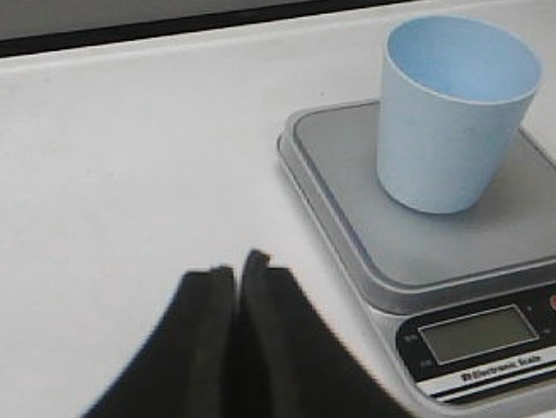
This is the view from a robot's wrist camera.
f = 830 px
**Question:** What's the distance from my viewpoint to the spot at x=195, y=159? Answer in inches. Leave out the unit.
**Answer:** 20.3

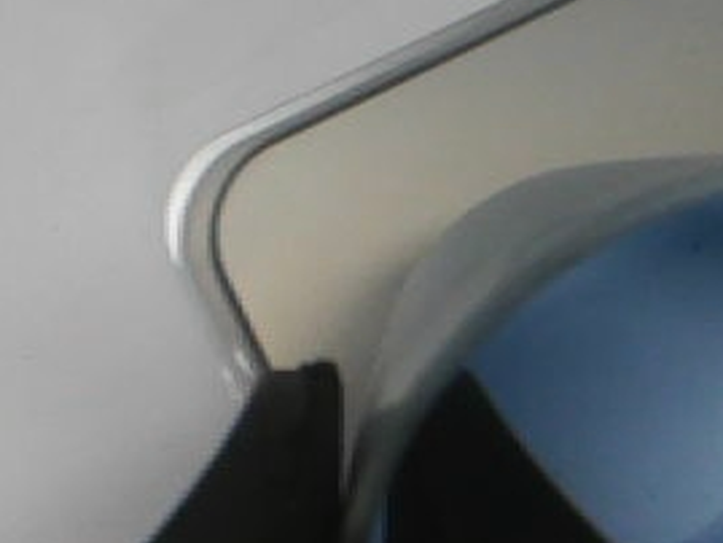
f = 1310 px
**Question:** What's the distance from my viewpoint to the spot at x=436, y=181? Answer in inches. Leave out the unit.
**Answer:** 10.0

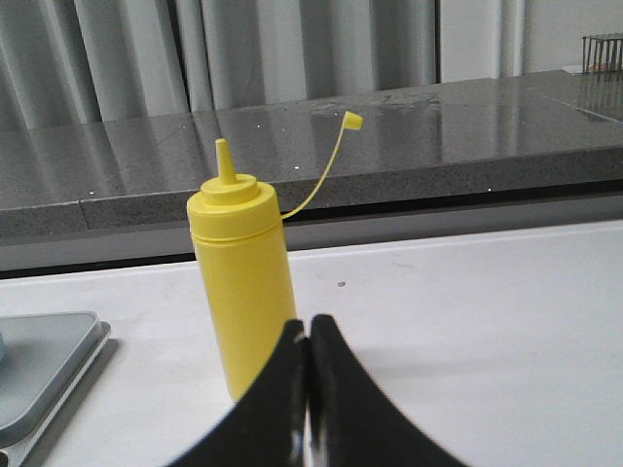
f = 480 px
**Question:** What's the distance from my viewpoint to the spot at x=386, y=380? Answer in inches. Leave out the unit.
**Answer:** 15.0

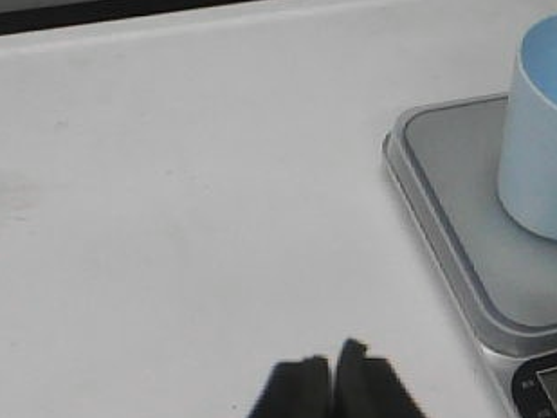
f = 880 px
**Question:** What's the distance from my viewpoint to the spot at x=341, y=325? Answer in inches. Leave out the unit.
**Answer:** 16.2

